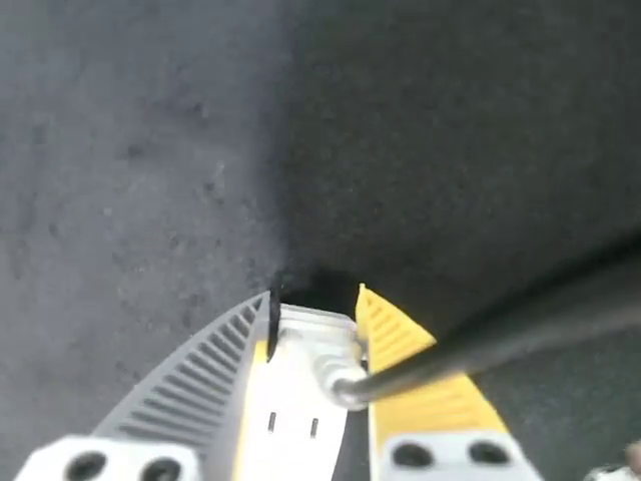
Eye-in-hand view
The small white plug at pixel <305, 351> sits 4.5 in from the camera.
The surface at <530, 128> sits 4.2 in from the camera.
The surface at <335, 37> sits 3.9 in from the camera.
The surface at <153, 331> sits 5.9 in from the camera.
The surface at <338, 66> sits 4.0 in from the camera.
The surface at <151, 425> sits 3.1 in from the camera.
